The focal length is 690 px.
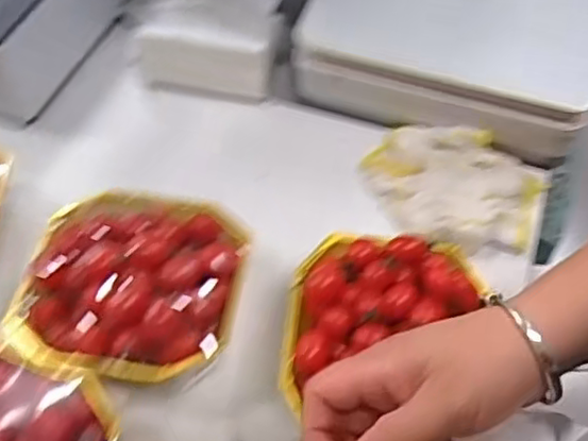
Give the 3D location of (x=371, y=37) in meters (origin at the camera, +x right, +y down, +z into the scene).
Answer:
(0.086, -0.201, 0.748)

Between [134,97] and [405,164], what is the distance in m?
0.266

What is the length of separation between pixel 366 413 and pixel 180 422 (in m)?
0.196

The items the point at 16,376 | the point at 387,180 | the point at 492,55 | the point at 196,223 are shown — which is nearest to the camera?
the point at 16,376

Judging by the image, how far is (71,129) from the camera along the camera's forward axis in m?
0.645

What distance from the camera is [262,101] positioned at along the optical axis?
646 millimetres

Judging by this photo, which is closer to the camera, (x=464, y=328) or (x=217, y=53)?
(x=464, y=328)

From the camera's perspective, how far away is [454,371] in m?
0.310

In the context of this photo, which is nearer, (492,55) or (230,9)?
(230,9)

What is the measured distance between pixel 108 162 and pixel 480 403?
453mm

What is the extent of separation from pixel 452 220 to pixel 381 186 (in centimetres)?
7.1

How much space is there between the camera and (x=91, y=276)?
1.591 feet

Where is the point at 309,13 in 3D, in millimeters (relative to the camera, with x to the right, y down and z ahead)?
(17, -224, 734)

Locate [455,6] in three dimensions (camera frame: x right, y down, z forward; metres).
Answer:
(0.167, -0.220, 0.695)

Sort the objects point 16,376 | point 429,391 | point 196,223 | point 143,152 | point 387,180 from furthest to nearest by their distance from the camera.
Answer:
1. point 143,152
2. point 387,180
3. point 196,223
4. point 16,376
5. point 429,391

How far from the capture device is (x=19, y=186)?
0.616 metres

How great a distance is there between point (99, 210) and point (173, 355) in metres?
0.131

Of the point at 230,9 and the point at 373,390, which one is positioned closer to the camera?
the point at 373,390

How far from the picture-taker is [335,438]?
33.8 cm

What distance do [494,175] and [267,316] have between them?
22.4 centimetres

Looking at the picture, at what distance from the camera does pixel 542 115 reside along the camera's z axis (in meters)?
0.555

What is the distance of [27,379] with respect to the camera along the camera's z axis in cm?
46.2

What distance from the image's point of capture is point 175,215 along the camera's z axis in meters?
0.535
